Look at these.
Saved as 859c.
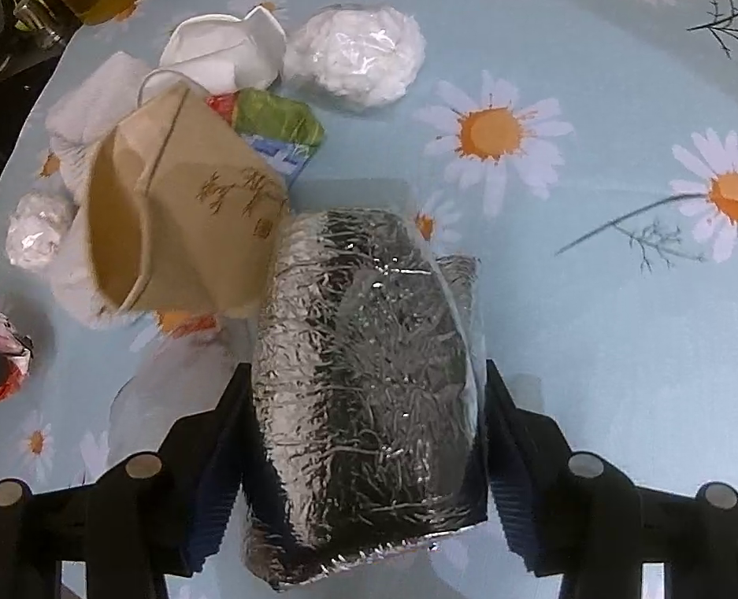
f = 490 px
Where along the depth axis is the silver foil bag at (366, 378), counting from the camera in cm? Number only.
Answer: 9.1
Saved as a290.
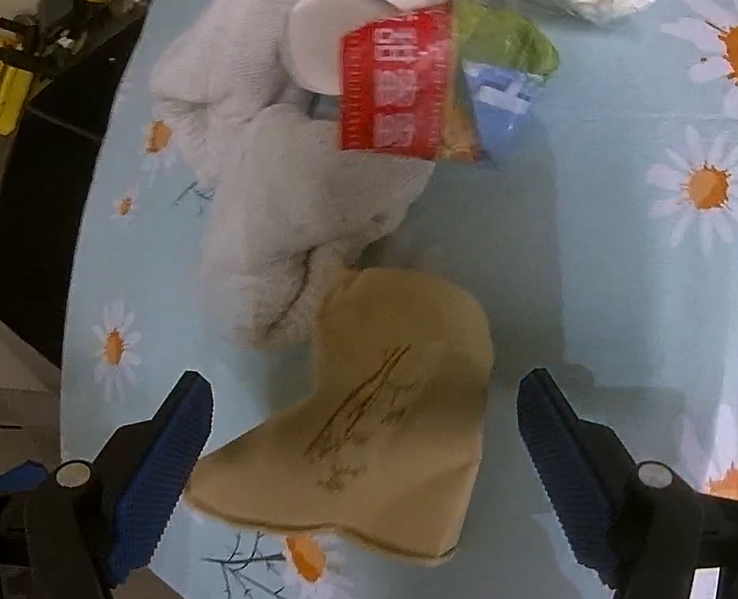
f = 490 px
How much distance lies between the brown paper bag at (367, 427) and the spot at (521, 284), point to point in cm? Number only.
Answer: 6.4
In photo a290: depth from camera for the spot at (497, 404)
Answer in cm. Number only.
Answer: 13.9
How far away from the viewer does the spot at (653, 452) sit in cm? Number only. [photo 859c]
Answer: 13.4
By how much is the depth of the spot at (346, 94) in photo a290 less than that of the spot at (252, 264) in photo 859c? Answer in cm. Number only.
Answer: 4.9
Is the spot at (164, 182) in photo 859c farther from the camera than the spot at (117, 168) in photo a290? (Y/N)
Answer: N.
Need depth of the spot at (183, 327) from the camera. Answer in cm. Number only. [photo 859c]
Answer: 20.7
